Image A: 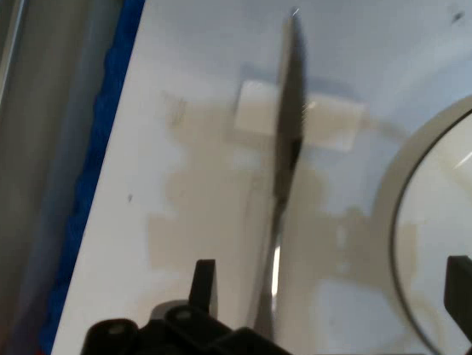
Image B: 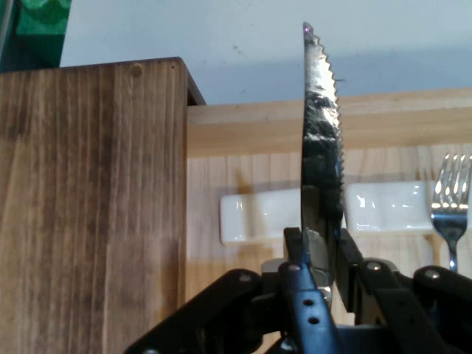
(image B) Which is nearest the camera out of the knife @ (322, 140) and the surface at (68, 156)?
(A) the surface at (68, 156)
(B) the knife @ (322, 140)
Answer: B
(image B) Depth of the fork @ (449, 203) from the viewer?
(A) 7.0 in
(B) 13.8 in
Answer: B
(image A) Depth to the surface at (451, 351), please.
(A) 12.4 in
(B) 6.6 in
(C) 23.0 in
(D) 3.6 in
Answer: A
